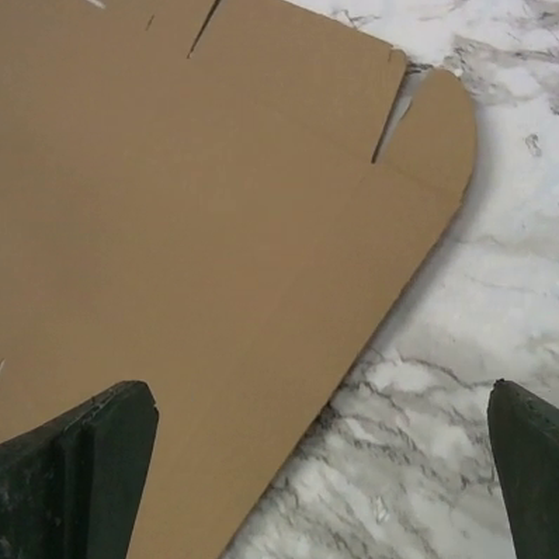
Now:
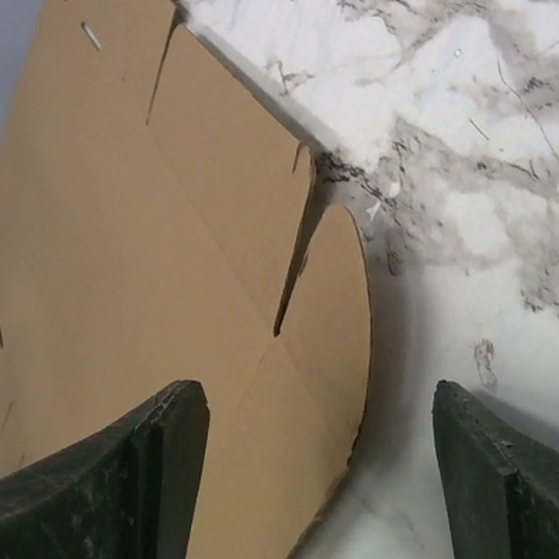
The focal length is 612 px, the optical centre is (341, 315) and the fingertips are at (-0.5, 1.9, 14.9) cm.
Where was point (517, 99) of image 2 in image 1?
[537, 21]
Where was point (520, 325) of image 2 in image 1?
[552, 122]
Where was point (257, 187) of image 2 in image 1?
[347, 79]
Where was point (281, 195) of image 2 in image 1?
[376, 78]
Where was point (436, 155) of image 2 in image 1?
[486, 52]
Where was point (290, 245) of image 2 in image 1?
[386, 108]
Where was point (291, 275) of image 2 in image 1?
[386, 126]
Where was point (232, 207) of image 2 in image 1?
[316, 96]
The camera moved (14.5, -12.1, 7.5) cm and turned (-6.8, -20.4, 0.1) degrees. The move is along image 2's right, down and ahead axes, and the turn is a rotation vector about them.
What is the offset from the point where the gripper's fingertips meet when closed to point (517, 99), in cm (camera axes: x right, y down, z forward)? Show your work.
Same point in image 1: (537, 21)
Lens distortion: small
With the camera's turn undone = (537, 21) rotated by (6.8, 20.4, -0.1) degrees = (852, -156)
Disparity in x = 852 - 517 = 335 px
Pixels from centre = 852 - 341 = 511 px
Depth = (focal length * move right - pixels from centre * move ahead) / disparity = (612 * 14.5 - 511 * 7.5) / 335 = (8874 - 3832.5) / 335 = 5041.5 / 335 = 15.0 cm
Right of the camera = (x - centre x) * depth / focal length = (517 - 341) * 15.0 / 612 = 4.3 cm
Down from the camera = (y - centre y) * depth / focal length = (99 - 315) * 15.0 / 612 = -5.3 cm
From the fingertips = (right, down, depth) - fingertips = (4.3, -5.3, 15.0) - (-0.5, 1.9, 14.9) = (4.8, -7.2, 0.1) cm
Between the fingers? no
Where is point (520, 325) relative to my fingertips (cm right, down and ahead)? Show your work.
Same point in image 1: (552, 122)
Lens distortion: small
With the camera's turn undone = (552, 122) rotated by (6.8, 20.4, -0.1) degrees = (866, -19)
Disparity in x = 866 - 520 = 346 px
Pixels from centre = 866 - 341 = 525 px
Depth = (focal length * move right - pixels from centre * move ahead) / disparity = (612 * 14.5 - 525 * 7.5) / 346 = (8874 - 3937.5) / 346 = 4936.5 / 346 = 14.3 cm
Right of the camera = (x - centre x) * depth / focal length = (520 - 341) * 14.3 / 612 = 4.2 cm
Down from the camera = (y - centre y) * depth / focal length = (325 - 315) * 14.3 / 612 = 0.2 cm
From the fingertips = (right, down, depth) - fingertips = (4.2, 0.2, 14.3) - (-0.5, 1.9, 14.9) = (4.7, -1.7, -0.6) cm
Between the fingers? maybe
